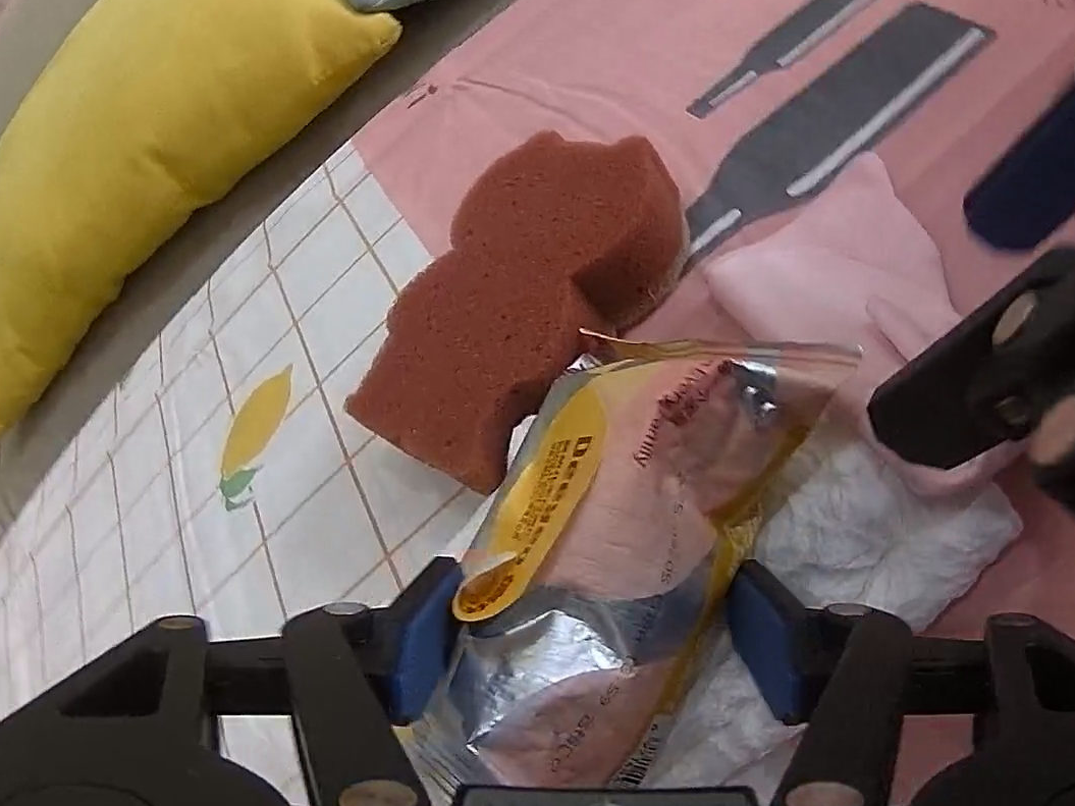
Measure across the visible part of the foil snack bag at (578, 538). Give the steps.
Actual size: about 4.9 cm
Edges: (496, 496), (718, 610)
Size in pixels = sqrt((718 - 496)^2 + (610 - 496)^2) = 250 px
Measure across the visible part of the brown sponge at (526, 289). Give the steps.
Actual size: about 12.1 cm
Edges: (395, 443), (650, 144)
Size in pixels = sqrt((650 - 395)^2 + (443 - 144)^2) = 393 px
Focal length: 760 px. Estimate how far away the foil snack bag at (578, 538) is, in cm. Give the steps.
Distance from the camera = focal length * actual size / size in pixels = 760 * 4.9 / 250 = 14.9 cm
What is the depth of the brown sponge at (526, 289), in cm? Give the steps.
Distance from the camera = focal length * actual size / size in pixels = 760 * 12.1 / 393 = 23.4 cm
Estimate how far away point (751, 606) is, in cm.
13.0
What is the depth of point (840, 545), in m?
0.15
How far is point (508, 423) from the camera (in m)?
0.21
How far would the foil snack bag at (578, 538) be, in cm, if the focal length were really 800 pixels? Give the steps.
Distance from the camera = focal length * actual size / size in pixels = 800 * 4.9 / 250 = 15.7 cm
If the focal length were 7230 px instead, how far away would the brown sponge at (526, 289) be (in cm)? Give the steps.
Distance from the camera = focal length * actual size / size in pixels = 7230 * 12.1 / 393 = 222.6 cm
